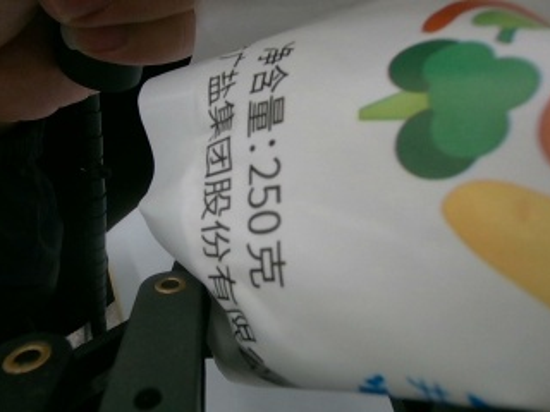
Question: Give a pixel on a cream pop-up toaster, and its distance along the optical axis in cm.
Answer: There isn't a cream pop-up toaster in this view.

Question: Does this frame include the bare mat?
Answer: No.

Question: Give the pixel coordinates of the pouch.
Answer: (399, 206)

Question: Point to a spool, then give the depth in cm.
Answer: I can't answer that: there isn't a spool in the photo.

